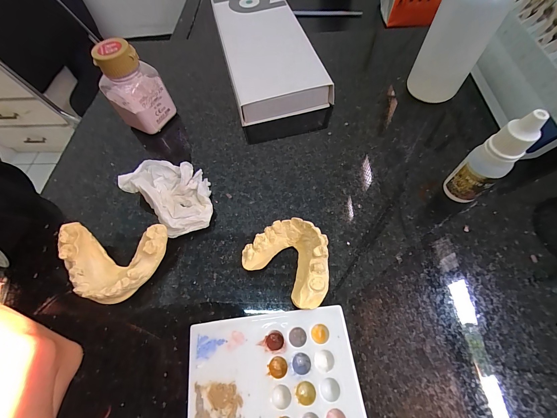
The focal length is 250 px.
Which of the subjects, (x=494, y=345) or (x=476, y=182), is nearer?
(x=494, y=345)

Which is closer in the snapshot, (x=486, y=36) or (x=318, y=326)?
(x=318, y=326)

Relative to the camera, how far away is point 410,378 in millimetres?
147

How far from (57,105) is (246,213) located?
1.001 m

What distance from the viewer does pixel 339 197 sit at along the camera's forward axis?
20.7 centimetres

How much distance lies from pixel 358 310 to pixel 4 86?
1.508 metres

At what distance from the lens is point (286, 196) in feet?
0.690

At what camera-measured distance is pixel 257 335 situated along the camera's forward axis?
6.00 inches

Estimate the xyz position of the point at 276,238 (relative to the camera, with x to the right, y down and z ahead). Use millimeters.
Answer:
(-1, 21, 182)

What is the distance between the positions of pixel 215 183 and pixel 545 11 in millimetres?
311

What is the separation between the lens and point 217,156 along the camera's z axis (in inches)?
9.37

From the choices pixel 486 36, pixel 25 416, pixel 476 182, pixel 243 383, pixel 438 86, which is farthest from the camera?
pixel 438 86

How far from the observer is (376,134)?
0.778 ft

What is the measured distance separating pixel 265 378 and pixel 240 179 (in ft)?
0.483

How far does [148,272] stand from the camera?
0.571 feet

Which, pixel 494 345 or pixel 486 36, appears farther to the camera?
pixel 486 36

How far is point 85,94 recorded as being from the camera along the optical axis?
1218mm

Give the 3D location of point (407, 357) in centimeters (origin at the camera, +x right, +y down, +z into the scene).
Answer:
(7.7, 8.9, 15.2)

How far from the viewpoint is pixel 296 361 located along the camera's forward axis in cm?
14.8

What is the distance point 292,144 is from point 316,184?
50 mm

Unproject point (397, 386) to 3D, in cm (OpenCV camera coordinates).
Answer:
(6.8, 10.1, 14.6)

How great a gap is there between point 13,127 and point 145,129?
1409 mm

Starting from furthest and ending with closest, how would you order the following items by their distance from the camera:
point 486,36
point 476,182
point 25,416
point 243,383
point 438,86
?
point 438,86
point 486,36
point 476,182
point 243,383
point 25,416
